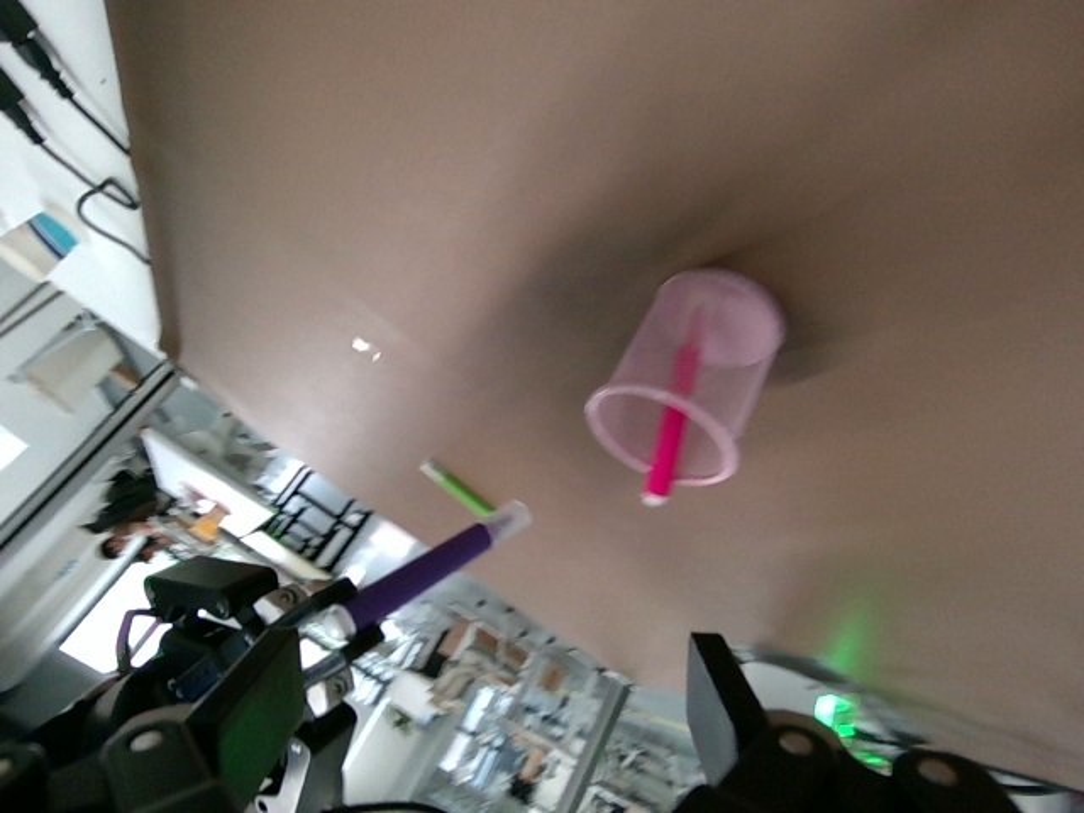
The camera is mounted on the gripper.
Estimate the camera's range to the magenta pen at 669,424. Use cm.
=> 37.2
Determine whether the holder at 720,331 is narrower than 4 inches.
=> yes
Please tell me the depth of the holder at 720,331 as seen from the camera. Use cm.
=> 37.5
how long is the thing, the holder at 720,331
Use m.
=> 0.132
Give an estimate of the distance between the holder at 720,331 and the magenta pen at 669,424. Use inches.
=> 2.4
